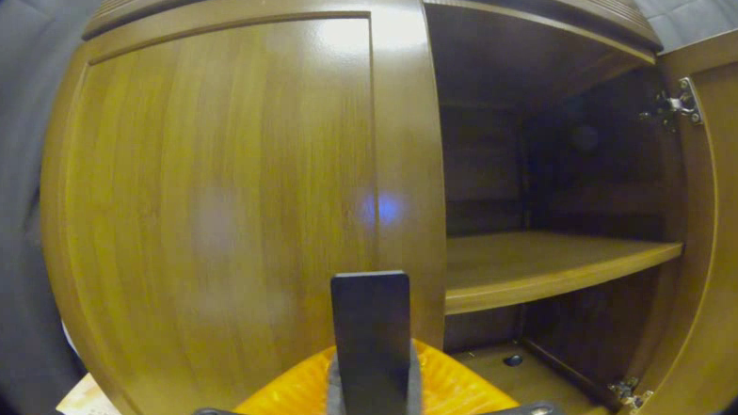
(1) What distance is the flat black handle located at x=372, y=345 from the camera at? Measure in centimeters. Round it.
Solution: 10cm
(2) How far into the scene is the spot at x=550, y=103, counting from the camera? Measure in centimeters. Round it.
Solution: 37cm
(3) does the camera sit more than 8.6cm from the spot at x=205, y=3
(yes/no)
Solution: Yes
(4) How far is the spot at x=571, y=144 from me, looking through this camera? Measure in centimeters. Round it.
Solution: 37cm
